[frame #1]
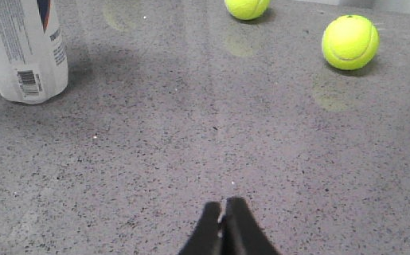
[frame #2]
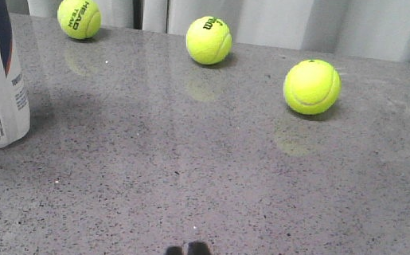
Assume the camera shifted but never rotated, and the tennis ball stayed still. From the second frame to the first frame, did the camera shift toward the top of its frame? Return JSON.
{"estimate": "no"}

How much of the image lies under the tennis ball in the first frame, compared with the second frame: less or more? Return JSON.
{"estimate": "more"}

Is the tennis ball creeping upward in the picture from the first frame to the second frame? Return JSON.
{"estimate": "no"}

